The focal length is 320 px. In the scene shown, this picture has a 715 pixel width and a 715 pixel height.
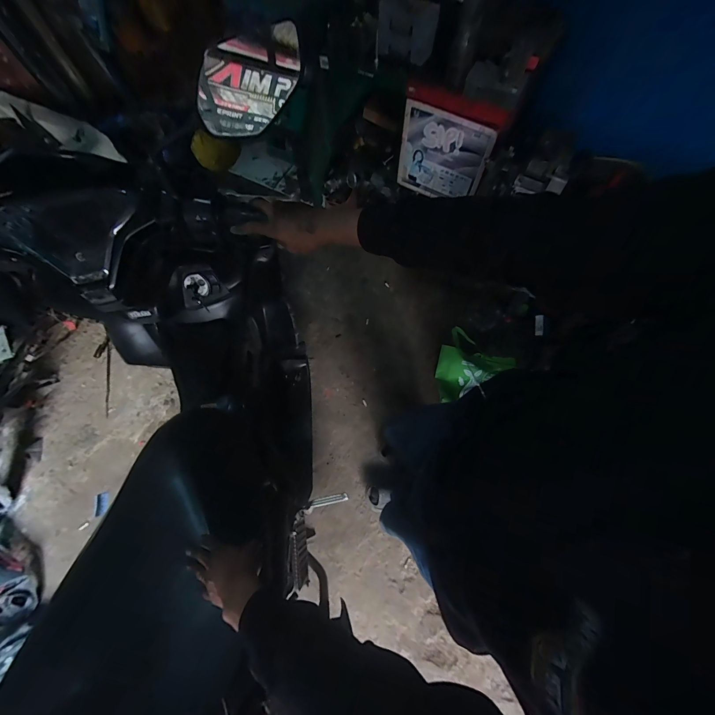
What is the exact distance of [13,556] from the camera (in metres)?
1.237

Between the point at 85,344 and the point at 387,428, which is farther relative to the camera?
the point at 85,344

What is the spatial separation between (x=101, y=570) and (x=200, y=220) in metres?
0.631

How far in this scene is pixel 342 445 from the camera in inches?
54.17

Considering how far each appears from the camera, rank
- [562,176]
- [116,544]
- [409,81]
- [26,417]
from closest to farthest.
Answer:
[116,544] → [562,176] → [409,81] → [26,417]

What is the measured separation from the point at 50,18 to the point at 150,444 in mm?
2102

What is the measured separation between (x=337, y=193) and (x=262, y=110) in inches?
34.15

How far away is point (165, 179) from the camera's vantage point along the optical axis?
458mm

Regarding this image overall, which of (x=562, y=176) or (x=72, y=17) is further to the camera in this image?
(x=72, y=17)

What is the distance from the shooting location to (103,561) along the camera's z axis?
22.37 inches

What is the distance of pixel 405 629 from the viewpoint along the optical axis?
1128mm

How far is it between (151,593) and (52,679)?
140 millimetres

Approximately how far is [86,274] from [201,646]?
63.8cm

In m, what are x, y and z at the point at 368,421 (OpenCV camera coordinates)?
(0.048, 0.285, 1.401)

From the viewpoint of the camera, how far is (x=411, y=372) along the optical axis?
1441 millimetres

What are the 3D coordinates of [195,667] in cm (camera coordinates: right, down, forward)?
(-25.4, 48.5, 49.3)

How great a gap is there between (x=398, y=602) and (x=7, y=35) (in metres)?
2.858

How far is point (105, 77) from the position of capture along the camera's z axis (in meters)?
1.657

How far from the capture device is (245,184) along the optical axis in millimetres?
1772

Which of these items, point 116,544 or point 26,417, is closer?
point 116,544

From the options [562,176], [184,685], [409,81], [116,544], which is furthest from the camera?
[409,81]

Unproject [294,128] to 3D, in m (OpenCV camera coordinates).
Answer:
(-0.294, -1.072, 1.475)

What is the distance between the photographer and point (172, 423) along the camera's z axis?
771 mm
